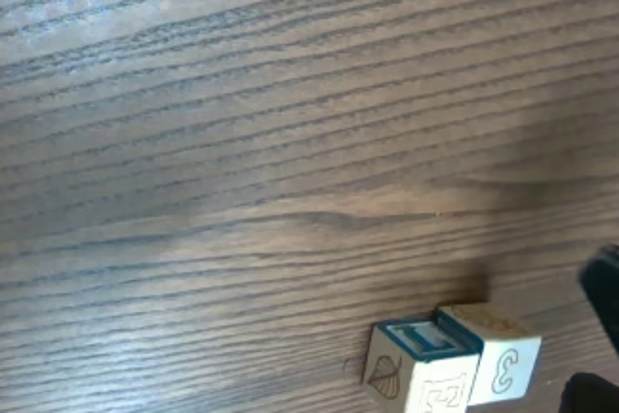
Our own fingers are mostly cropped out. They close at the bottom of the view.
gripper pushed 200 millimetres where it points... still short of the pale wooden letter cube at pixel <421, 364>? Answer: no
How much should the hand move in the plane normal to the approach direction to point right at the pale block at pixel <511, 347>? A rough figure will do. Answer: 114 millimetres right, then 91 millimetres down
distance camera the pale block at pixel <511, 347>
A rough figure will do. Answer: 242 millimetres
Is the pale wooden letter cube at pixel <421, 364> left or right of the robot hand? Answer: right
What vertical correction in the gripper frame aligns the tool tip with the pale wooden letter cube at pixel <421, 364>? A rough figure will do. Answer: 86 millimetres down
